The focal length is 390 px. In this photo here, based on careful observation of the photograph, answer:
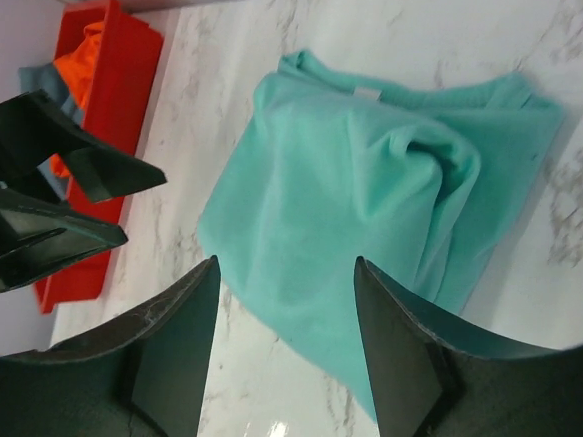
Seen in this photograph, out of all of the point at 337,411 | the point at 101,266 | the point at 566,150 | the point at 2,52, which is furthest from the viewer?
the point at 2,52

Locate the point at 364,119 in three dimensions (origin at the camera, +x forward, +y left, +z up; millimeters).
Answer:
(190, -36, 48)

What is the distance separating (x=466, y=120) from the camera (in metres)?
0.194

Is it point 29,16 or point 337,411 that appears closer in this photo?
point 337,411

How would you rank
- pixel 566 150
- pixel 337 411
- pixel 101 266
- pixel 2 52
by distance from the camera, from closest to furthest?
1. pixel 566 150
2. pixel 337 411
3. pixel 101 266
4. pixel 2 52

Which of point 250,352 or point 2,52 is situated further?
point 2,52

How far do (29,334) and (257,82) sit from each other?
789 mm

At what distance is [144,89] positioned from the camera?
534 millimetres

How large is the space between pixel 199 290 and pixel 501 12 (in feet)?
0.690

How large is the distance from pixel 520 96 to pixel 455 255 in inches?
3.33

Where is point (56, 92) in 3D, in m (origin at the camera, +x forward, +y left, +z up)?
(0.647, 0.394, 0.211)

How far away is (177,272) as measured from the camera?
0.430m

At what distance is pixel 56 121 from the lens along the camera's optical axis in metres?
0.305

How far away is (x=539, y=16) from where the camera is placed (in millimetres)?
191

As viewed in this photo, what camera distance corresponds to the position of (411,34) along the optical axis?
244mm

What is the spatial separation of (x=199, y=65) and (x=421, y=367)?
1.454ft

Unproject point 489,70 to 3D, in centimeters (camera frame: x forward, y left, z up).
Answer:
(20.6, -10.6, 7.9)

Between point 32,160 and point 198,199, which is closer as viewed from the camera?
point 32,160

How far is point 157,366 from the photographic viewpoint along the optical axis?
0.264 feet

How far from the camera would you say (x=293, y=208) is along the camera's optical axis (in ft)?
0.770

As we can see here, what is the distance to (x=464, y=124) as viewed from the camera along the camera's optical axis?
7.65 inches

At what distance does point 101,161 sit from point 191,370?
0.883 ft

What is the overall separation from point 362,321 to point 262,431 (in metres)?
0.218
